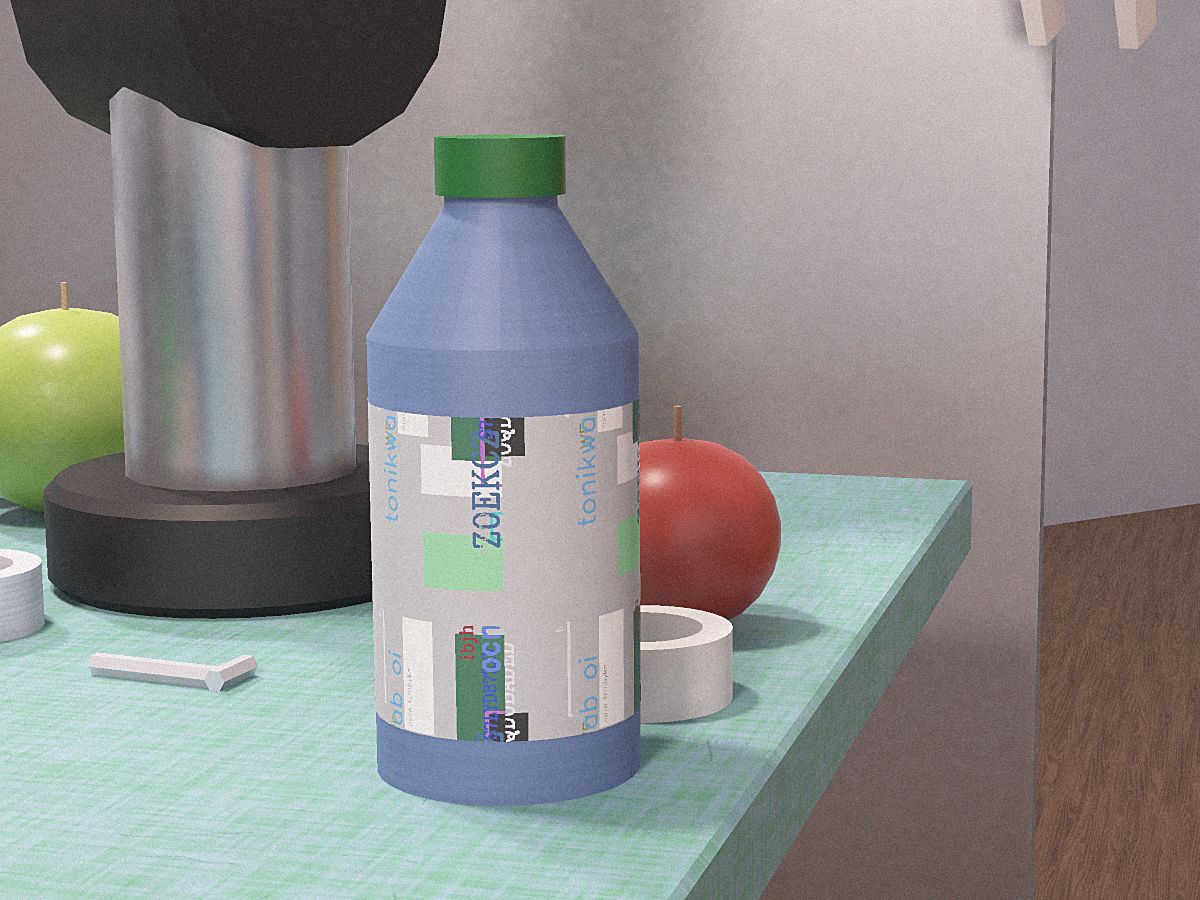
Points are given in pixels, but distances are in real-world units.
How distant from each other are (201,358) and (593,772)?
0.238 m

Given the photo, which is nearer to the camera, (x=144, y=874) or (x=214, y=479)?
(x=144, y=874)

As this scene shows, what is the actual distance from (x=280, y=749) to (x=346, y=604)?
0.145 metres

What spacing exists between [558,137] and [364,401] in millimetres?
679

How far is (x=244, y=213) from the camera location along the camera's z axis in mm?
681

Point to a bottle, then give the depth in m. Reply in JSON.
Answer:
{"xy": [504, 496], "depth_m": 0.491}

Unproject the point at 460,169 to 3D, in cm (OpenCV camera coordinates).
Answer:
(-3.1, -6.2, 49.8)

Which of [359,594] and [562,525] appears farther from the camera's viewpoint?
[359,594]

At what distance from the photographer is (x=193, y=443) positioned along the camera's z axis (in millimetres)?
693

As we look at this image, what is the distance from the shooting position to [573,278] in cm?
50.0

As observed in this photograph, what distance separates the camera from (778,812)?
54.1cm

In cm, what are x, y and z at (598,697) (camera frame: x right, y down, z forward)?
(0.0, 5.6, 50.8)

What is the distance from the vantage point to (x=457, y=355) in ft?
1.599

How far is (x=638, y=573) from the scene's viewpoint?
521mm

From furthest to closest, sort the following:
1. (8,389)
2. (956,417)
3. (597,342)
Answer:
(956,417) > (8,389) > (597,342)

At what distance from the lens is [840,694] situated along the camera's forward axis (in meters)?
0.619

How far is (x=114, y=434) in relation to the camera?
808mm

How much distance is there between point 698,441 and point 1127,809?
7.247 ft
